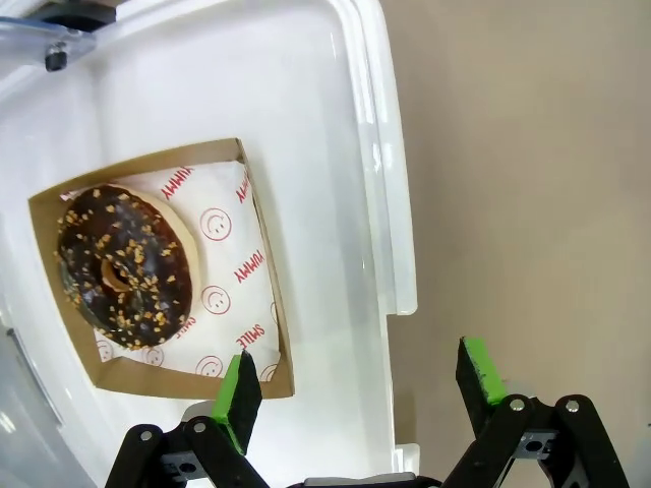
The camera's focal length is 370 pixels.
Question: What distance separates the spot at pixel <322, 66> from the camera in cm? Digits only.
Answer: 15.7

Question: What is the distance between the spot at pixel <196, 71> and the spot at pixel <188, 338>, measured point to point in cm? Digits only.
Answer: 15.1

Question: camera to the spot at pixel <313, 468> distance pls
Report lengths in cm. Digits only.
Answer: 23.8

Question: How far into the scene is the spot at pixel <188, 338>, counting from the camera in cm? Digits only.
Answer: 20.9

